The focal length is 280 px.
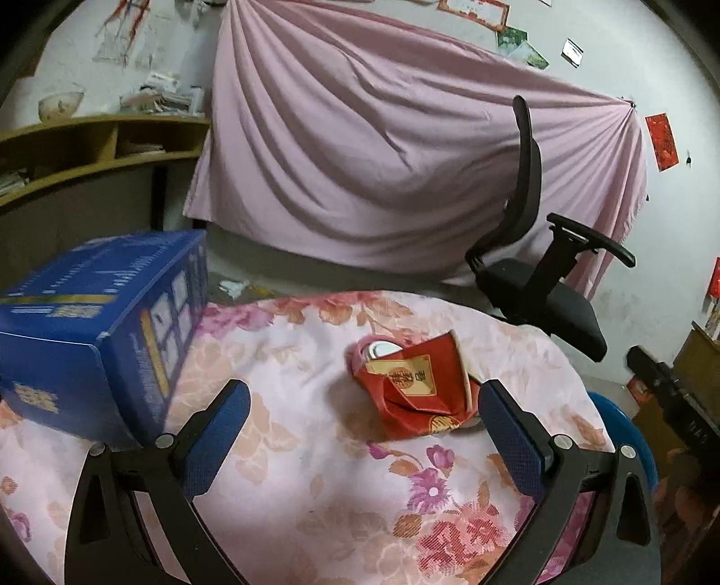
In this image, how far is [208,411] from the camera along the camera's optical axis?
0.081 m

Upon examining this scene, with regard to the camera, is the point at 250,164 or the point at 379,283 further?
the point at 379,283

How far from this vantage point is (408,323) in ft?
0.928

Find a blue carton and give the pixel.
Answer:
(99, 324)

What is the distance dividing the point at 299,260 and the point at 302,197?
0.286 meters

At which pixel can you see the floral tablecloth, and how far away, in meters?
(314, 450), 0.146 meters

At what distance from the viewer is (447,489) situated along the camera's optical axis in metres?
0.136

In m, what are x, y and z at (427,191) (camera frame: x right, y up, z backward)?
(0.236, 0.398, -0.911)

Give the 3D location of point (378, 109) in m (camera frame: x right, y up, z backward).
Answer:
(0.061, 0.669, -0.782)

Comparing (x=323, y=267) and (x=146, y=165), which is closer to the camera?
(x=146, y=165)

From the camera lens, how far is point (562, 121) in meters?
0.712

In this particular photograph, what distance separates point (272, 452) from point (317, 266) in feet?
3.398

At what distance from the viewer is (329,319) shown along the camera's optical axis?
0.859ft

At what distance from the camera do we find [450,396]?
6.49 inches

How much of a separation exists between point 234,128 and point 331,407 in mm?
1049

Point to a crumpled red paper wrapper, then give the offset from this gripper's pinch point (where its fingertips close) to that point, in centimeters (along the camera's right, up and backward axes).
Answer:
(412,386), offset (3.4, -1.9, -4.2)

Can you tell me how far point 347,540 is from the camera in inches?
4.00

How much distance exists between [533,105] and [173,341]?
1.256m

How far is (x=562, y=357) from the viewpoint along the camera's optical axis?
0.971ft

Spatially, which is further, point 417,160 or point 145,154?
point 417,160
